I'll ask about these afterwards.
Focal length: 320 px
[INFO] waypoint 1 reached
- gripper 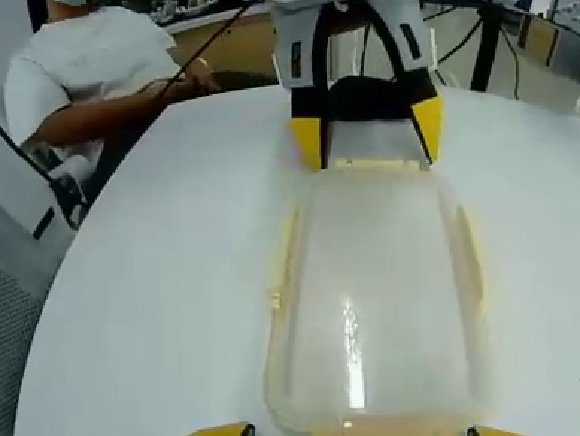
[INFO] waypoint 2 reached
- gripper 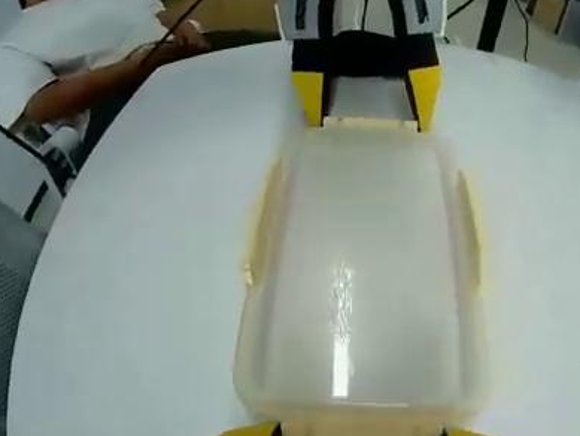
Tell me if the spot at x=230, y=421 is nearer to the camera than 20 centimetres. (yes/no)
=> yes
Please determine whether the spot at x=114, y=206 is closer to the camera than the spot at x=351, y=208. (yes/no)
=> no
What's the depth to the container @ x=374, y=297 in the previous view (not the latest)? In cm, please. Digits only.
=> 16.0
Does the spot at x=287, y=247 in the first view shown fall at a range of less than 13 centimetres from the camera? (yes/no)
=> no
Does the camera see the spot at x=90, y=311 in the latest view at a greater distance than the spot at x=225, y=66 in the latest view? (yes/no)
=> no
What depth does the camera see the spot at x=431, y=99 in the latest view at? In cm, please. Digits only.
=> 17.5
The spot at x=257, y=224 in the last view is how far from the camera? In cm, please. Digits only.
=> 17.2
